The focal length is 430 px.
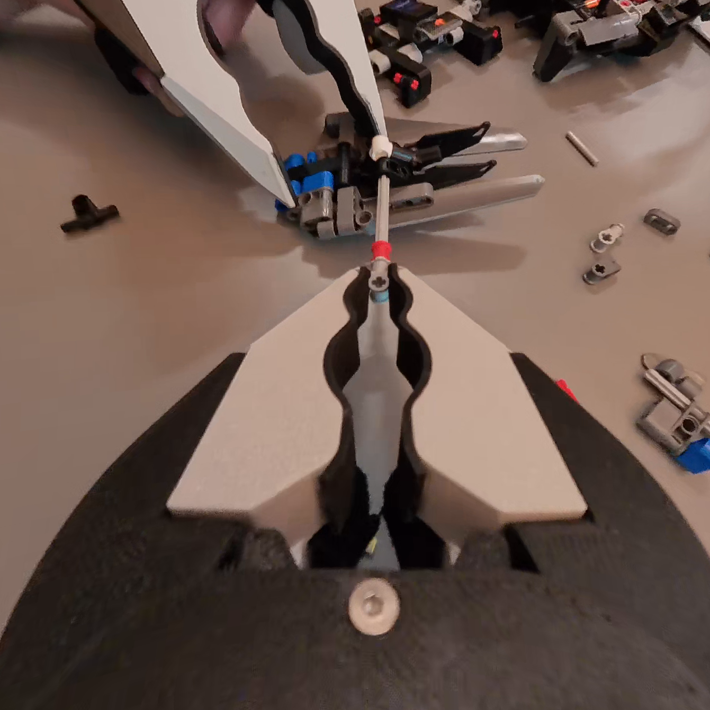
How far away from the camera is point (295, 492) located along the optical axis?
2.74 inches

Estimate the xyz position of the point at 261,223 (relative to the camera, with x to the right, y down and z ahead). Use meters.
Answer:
(-0.044, -0.064, 0.199)

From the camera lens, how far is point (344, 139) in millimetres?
188

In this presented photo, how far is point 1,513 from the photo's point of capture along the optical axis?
0.161 meters

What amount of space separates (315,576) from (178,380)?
136 millimetres

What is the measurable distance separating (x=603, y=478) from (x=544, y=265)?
0.142 m

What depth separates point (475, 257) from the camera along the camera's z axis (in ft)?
0.623

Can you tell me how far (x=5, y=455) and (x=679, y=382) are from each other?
0.842ft

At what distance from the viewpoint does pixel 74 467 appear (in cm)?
16.5

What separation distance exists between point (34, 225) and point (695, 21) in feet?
1.289

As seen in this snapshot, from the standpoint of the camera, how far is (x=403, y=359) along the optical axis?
11.1 cm

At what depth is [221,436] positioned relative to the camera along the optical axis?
7.8 centimetres

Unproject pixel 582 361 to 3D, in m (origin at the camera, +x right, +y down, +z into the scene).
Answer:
(0.094, 0.002, 0.173)

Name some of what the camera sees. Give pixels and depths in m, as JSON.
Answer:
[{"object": "thin grey axle", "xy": [383, 204], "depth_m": 0.162}, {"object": "red bush", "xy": [380, 249], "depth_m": 0.149}]

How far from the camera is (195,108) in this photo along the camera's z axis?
155 mm
